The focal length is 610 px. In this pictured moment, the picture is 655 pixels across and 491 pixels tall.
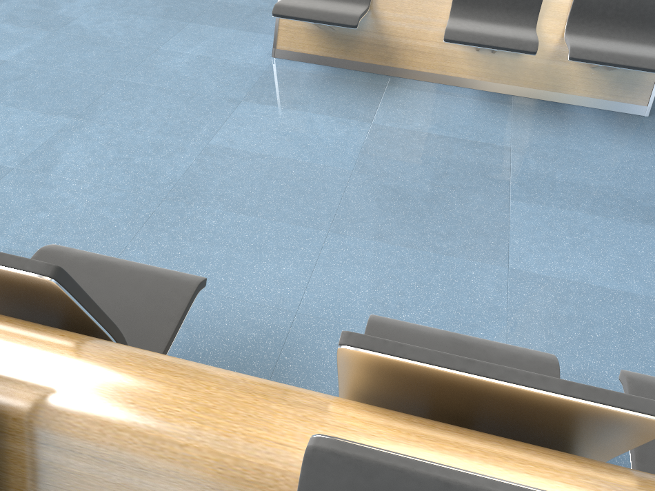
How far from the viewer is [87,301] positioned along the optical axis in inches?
43.6

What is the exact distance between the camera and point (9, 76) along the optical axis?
346 centimetres

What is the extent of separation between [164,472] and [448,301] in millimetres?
1534

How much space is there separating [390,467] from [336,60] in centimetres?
337

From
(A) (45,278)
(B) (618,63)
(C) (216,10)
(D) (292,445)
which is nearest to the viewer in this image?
(D) (292,445)

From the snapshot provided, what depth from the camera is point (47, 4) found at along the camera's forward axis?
4361 millimetres

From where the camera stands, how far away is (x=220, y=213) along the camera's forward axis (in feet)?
8.54

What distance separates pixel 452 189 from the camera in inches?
112

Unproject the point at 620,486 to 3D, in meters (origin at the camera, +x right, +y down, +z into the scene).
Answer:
(0.42, 0.34, 0.88)

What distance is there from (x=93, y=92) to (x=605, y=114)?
115 inches

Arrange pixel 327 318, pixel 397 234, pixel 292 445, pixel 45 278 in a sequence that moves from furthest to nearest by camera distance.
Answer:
pixel 397 234, pixel 327 318, pixel 45 278, pixel 292 445

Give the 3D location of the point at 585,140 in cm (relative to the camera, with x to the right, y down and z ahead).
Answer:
(138, -56, 330)

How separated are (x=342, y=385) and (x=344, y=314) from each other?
109 cm

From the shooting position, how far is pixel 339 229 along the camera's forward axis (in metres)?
2.56

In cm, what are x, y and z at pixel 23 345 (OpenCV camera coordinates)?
(-50, 16, 100)

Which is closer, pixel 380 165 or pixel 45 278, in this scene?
pixel 45 278

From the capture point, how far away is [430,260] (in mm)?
2451

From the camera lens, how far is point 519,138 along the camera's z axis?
3.26 m

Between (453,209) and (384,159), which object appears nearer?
(453,209)

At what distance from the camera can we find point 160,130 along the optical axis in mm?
3101

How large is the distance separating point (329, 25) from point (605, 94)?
65.0 inches

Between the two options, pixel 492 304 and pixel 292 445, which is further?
pixel 492 304

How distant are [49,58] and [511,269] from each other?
297 cm
